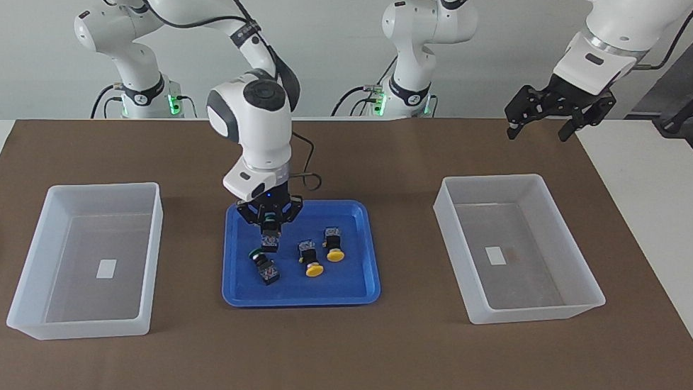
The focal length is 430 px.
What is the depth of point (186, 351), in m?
0.858
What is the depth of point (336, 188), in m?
1.104
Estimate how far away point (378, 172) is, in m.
1.140
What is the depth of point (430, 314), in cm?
91.5
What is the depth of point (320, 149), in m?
1.181
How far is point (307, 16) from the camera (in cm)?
168.0
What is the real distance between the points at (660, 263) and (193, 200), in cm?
110.6
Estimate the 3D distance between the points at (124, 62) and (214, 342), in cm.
78.2
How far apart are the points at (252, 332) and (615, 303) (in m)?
0.786
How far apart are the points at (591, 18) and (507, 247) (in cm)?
56.8
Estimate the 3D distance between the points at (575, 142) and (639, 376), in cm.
63.6
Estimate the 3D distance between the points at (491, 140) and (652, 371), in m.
0.634
